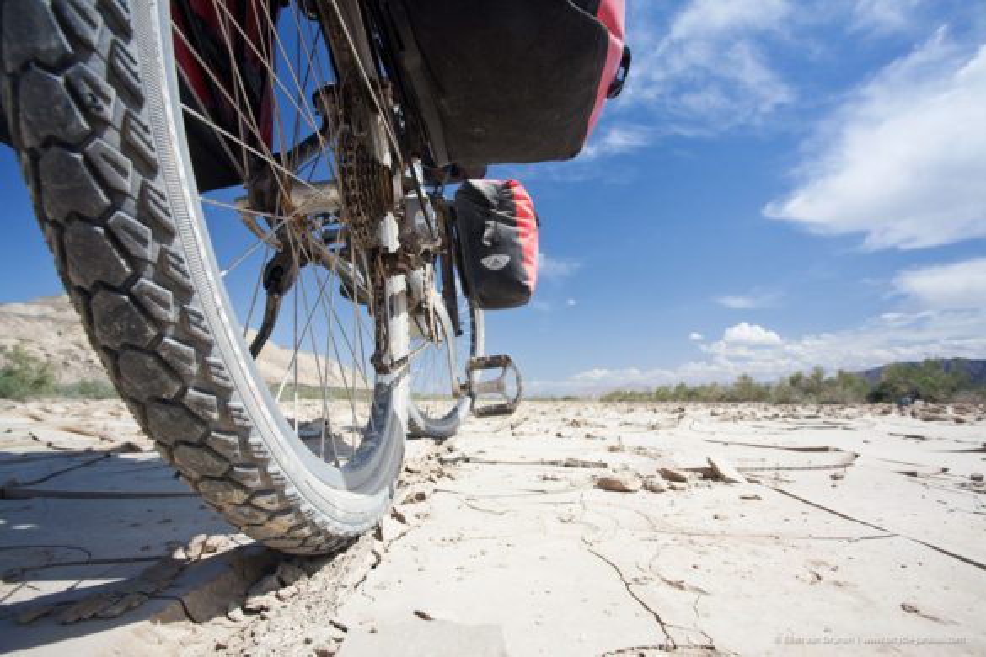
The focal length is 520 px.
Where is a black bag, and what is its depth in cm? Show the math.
Location: (498, 243)
Endpoints: (489, 181), (504, 307)
Span in pixels = sqrt((504 - 489)^2 + (307 - 181)^2) = 127 px
Physical span: about 29.0 cm
Distance = focal length * physical span / span in pixels = 520 * 29.0 / 127 = 118.7 cm
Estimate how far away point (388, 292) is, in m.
0.968
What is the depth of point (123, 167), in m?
0.501
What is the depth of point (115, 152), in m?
0.497
